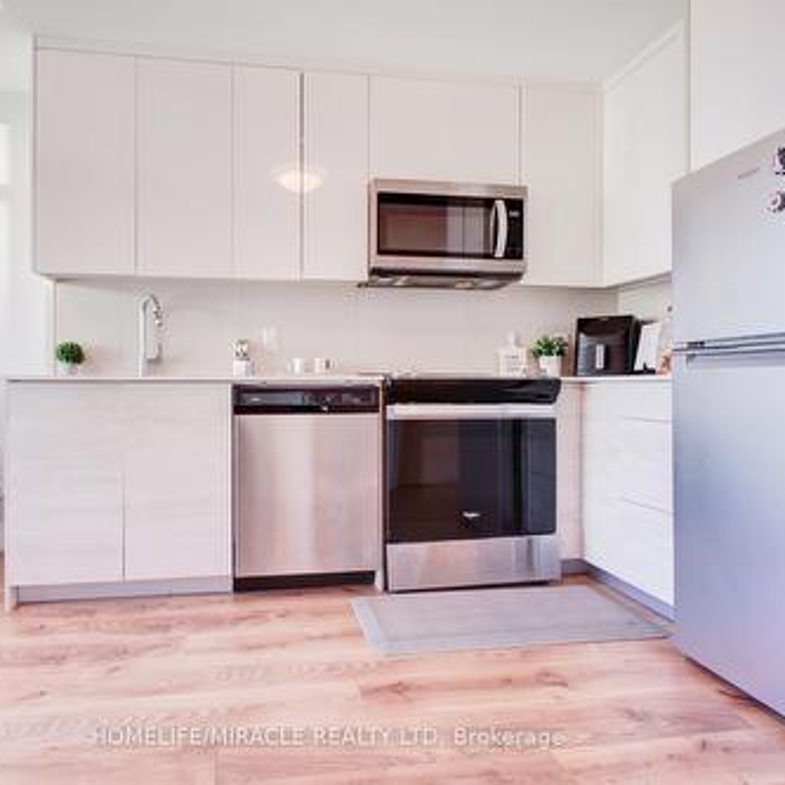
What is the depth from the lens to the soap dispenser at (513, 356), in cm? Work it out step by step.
Edge pixels: (513, 332), (513, 376)
Real size across the line of sight: about 22.7 cm
Apparent size = 376 - 332 = 44 px
Focal length: about 580 px
Depth = focal length * real size / apparent size = 580 * 22.7 / 44 = 299.2 cm
